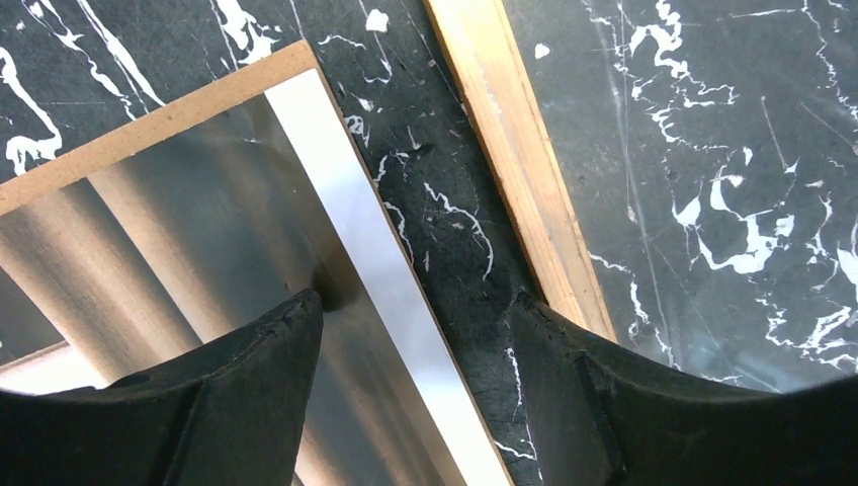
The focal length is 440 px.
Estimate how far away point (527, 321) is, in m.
0.126
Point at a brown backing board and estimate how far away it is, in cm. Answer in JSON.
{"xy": [472, 24], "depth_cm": 12.3}
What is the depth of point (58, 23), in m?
0.125
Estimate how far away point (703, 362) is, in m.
0.167
